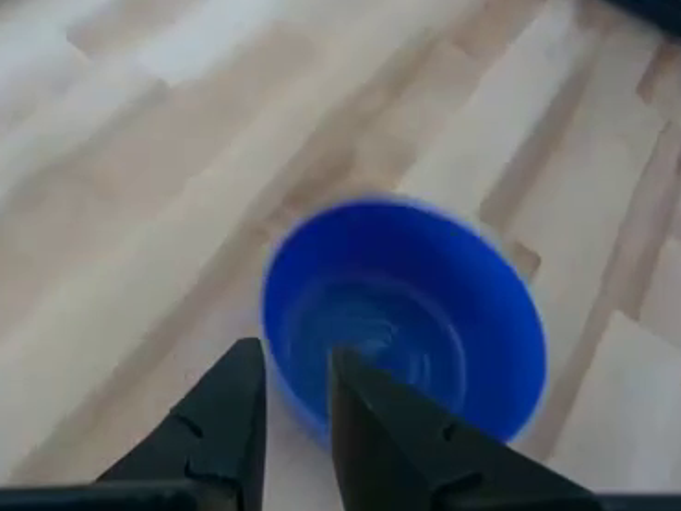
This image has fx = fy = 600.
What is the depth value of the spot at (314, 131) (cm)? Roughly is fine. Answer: About 35 centimetres.
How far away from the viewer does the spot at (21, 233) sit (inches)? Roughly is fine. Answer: About 10 inches.
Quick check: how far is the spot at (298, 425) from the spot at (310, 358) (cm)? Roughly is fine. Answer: About 3 centimetres.
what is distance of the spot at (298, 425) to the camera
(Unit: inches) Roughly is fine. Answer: About 10 inches.
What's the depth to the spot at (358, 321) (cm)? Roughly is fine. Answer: About 29 centimetres.
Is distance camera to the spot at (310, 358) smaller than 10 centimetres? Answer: No.
